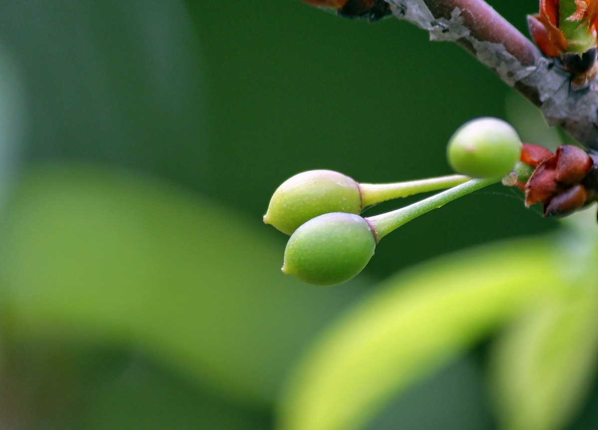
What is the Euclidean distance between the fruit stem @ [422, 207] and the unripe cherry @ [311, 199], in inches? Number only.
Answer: 0.4
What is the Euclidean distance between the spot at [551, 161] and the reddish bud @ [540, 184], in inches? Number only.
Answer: 0.1
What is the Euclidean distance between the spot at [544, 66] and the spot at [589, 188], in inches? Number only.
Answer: 0.5
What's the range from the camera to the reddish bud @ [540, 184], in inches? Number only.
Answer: 3.7
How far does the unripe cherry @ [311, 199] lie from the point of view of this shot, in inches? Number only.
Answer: 3.7
